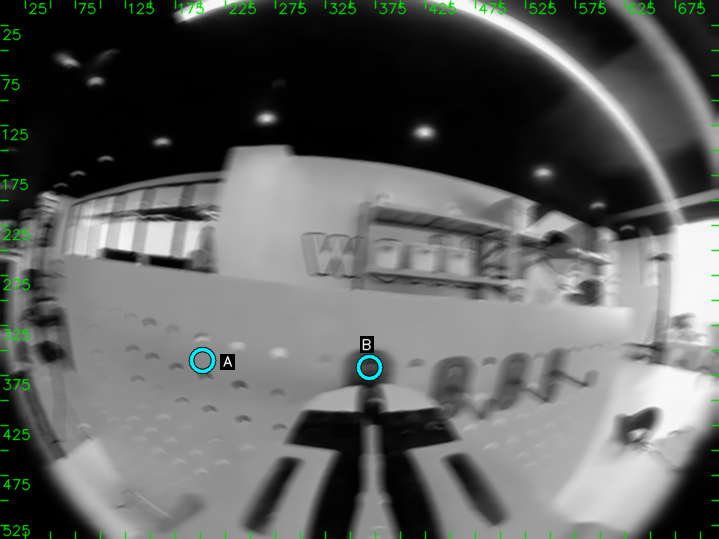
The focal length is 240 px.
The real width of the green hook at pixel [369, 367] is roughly 2.5 cm.
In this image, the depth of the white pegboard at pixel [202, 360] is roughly 11.5 cm.
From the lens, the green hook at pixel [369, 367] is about 12.3 cm away.
